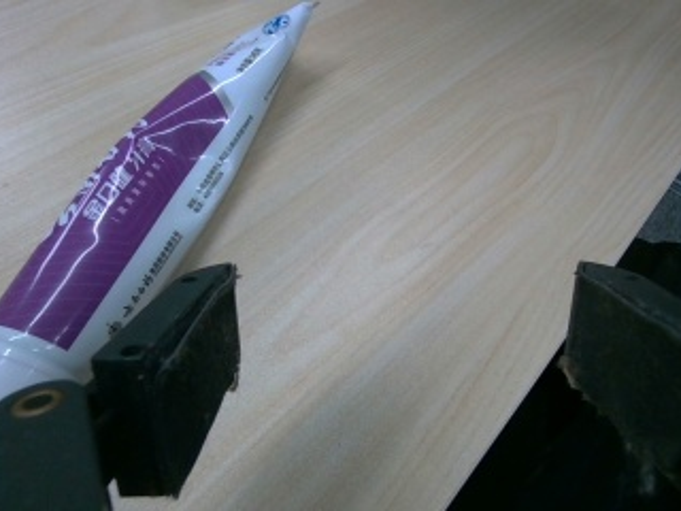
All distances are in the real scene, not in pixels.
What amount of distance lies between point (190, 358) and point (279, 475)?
68 mm

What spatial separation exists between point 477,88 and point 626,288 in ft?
0.571

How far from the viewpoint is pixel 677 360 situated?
0.066 m

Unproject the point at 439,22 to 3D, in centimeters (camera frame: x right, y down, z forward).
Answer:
(5.7, -13.4, 26.1)

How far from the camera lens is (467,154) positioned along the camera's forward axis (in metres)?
0.202

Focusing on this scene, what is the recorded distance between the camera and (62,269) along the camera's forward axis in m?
0.128

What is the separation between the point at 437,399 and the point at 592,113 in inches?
6.88

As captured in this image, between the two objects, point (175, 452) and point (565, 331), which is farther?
point (565, 331)

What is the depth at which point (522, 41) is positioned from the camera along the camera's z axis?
258 mm

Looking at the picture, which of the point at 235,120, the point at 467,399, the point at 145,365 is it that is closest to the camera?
the point at 145,365

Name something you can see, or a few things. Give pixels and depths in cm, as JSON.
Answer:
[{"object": "tube", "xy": [133, 213], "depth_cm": 14.3}]

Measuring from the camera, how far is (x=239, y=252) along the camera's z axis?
166mm

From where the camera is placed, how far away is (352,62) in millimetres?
233

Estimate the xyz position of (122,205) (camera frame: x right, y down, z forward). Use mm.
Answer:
(-65, -15, 143)

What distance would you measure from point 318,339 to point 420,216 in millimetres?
65

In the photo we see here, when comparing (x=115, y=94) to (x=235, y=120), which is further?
(x=115, y=94)

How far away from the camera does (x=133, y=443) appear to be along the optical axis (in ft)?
0.216

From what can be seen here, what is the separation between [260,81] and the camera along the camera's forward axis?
18.2 centimetres
